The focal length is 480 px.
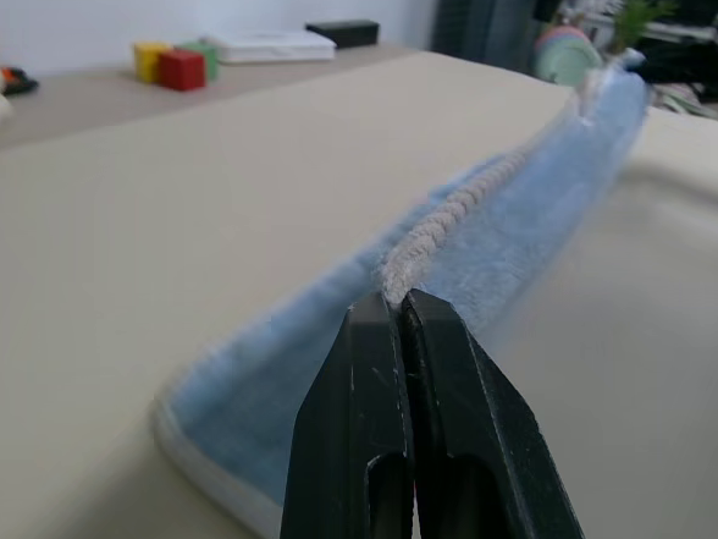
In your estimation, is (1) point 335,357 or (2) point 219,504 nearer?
(1) point 335,357

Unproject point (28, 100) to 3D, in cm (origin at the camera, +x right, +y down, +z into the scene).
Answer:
(-33.9, -17.3, 47.9)

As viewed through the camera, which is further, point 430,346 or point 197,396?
point 197,396

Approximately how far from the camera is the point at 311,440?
0.061 meters

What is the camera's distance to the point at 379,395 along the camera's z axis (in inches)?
2.52

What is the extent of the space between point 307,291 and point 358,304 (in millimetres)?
181

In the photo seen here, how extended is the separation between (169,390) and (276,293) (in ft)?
0.264

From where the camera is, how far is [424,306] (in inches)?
3.30

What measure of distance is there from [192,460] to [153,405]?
3.2 centimetres

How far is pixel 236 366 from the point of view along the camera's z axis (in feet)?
0.696

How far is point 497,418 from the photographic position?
0.063 m

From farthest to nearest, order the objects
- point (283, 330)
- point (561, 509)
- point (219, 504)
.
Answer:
point (283, 330), point (219, 504), point (561, 509)

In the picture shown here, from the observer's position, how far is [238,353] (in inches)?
8.61

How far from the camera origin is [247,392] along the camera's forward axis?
0.200 metres

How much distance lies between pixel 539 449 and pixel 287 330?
7.20 inches

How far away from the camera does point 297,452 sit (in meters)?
0.060

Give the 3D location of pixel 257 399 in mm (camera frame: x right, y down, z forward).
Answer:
(-42, 53, 198)

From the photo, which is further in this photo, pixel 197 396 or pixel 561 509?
pixel 197 396

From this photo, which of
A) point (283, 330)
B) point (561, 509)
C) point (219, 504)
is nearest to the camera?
point (561, 509)

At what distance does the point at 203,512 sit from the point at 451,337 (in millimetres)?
129

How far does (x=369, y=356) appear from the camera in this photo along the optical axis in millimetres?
70

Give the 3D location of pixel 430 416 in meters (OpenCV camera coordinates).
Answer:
(0.009, 0.019, 0.063)

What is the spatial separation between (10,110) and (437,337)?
504mm
